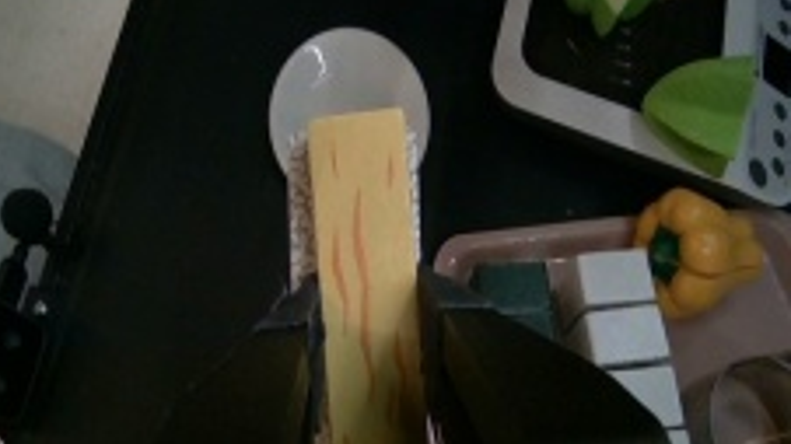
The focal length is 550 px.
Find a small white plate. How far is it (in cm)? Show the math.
Position in the image: (337, 71)
Edge pixels: (272, 101), (426, 93)
Span in pixels = √((426 - 272)² + (101 - 93)²) = 154 px
Actual span ≈ 9.6 cm
Distance from the camera = focal length · actual span / span in pixels = 550 · 9.6 / 154 = 34.3 cm
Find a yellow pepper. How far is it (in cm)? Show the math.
Position in the image: (698, 249)
Edge pixels: (652, 267), (746, 220)
Span in pixels = √((746 - 652)² + (267 - 220)²) = 105 px
Actual span ≈ 5.5 cm
Distance from the camera = focal length · actual span / span in pixels = 550 · 5.5 / 105 = 28.8 cm
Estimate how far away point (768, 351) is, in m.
0.30
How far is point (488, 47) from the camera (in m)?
0.36
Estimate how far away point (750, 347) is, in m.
0.30
